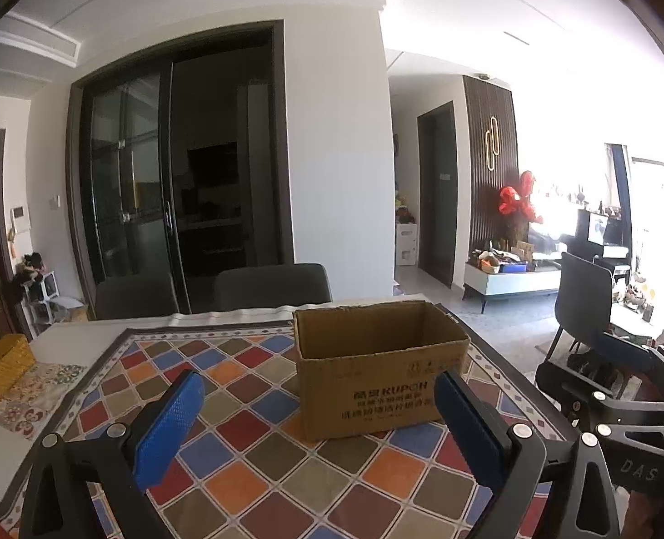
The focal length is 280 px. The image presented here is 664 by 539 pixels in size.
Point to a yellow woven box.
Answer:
(0, 370)

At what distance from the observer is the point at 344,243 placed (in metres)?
1.604

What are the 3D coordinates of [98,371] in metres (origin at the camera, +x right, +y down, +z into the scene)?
(-0.565, 0.234, 0.466)

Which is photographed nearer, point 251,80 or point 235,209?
point 251,80

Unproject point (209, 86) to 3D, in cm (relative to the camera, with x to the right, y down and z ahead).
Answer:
(-79.3, -126.0, 145.4)

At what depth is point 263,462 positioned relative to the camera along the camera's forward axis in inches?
12.17

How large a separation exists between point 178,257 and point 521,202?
3.011 m

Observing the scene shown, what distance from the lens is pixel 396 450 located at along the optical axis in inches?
12.91

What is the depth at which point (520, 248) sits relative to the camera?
2.393 m

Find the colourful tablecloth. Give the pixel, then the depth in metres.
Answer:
(277,483), 0.276 metres

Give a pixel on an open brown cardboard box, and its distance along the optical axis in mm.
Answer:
(368,393), 331 mm

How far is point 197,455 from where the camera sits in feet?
1.003

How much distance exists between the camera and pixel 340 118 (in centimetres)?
140.3

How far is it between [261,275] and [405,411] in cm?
63.8

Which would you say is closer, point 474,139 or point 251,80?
point 251,80

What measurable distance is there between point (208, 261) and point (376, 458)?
7.773 feet

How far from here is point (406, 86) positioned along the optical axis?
2.742m

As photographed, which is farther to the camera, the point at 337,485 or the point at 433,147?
the point at 433,147

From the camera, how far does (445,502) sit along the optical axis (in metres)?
0.231

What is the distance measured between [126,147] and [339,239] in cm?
153.0
